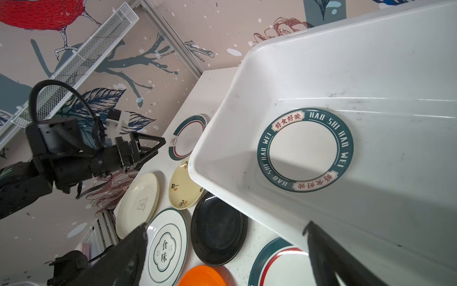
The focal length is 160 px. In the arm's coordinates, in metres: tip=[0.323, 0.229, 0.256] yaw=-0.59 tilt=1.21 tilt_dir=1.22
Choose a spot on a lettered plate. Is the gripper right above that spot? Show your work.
Lettered plate: pixel (167, 228)
Going straight down, the gripper lands at: (305, 260)
Error right in the picture ≈ -0.333 m
Error up in the picture ≈ 0.078 m
Picture right, in the arm's axes = (cos(yaw), sin(yaw)) = (cos(-0.59), sin(-0.59)) = (0.831, -0.556)
Picture up, in the arm's axes = (-sin(yaw), cos(yaw)) = (0.556, 0.831)
Move = error right × picture right + error up × picture up = -0.333 × (0.831, -0.556) + 0.078 × (0.556, 0.831) = (-0.233, 0.250) m
New position = tip + move = (0.323, 0.229) + (-0.233, 0.250) = (0.090, 0.479) m
Length of the move = √((-0.233)² + 0.250²) = 0.342 m
Lined up (within 0.02 m)? 0.342 ≥ 0.02, so no
